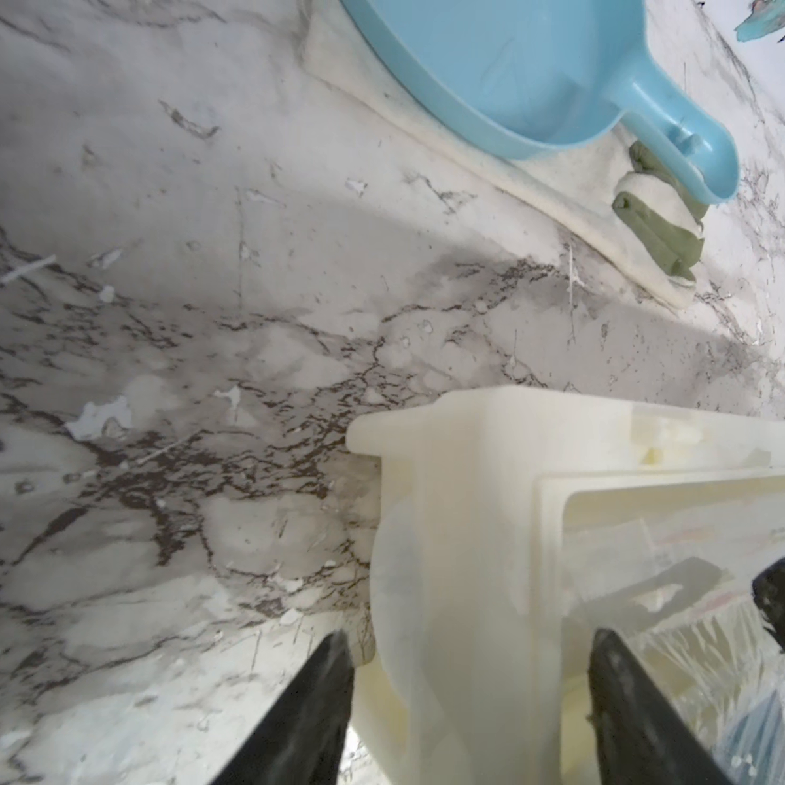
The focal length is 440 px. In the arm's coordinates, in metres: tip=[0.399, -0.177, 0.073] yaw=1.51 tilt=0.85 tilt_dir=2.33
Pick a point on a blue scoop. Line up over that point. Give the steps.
Blue scoop: pixel (530, 74)
Where the gripper would land: (459, 649)
Error right in the image ~ 0.070 m
Error up in the image ~ 0.194 m
Image right, in the arm's axes = (cos(yaw), sin(yaw)) = (cos(1.51), sin(1.51)) = (0.061, 0.998)
Image up, in the arm's axes = (-sin(yaw), cos(yaw)) = (-0.998, 0.061)
Move = error right * image right + error up * image up = 0.070 * (0.061, 0.998) + 0.194 * (-0.998, 0.061) = (-0.189, 0.082) m
New position = tip + move = (0.399, -0.177) + (-0.189, 0.082) = (0.210, -0.095) m
Distance to move = sqrt((-0.189)**2 + 0.082**2) = 0.206 m
Lined up before moving (within 0.02 m)? 0.206 >= 0.02, so no
